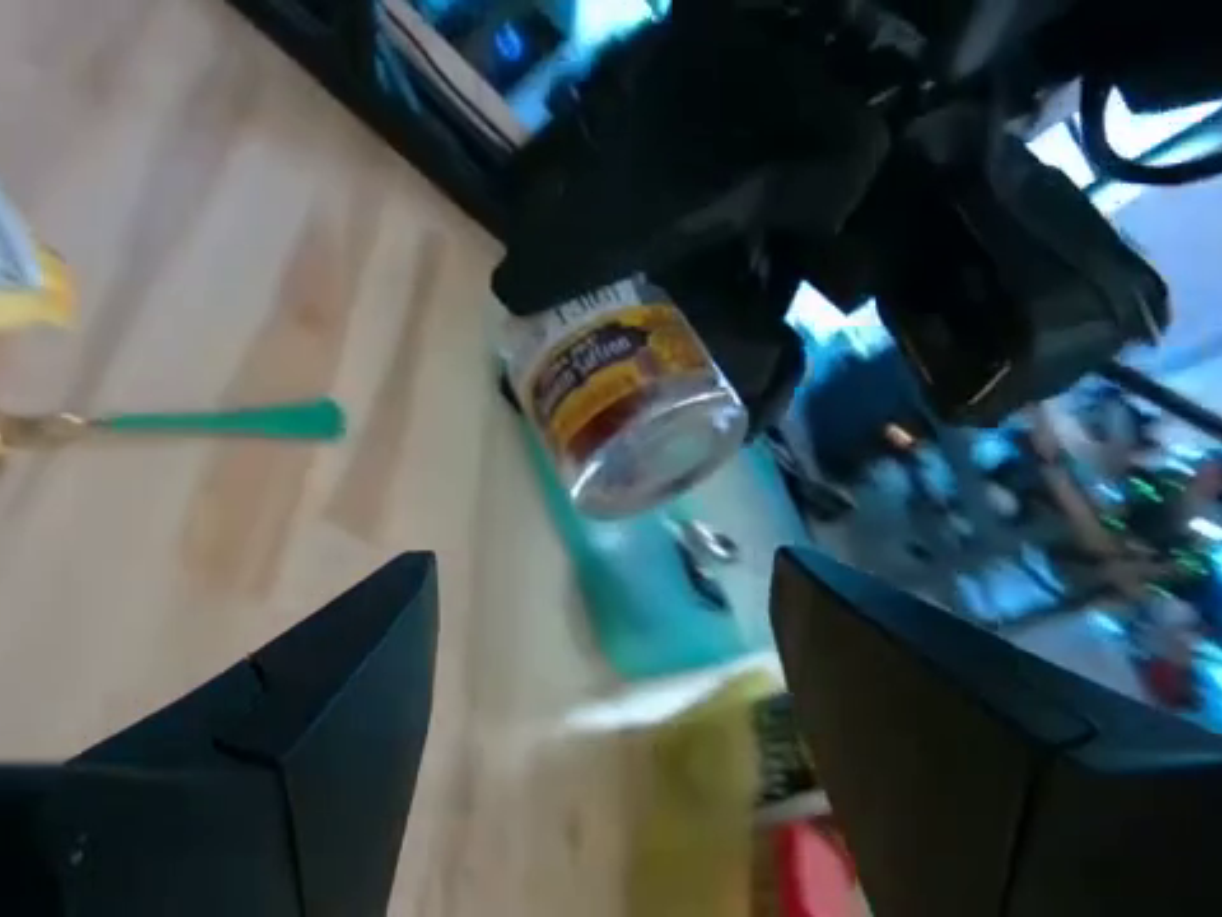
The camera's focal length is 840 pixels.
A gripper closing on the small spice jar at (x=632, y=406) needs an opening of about 0.04 meters.
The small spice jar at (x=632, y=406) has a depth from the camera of 0.17 meters.
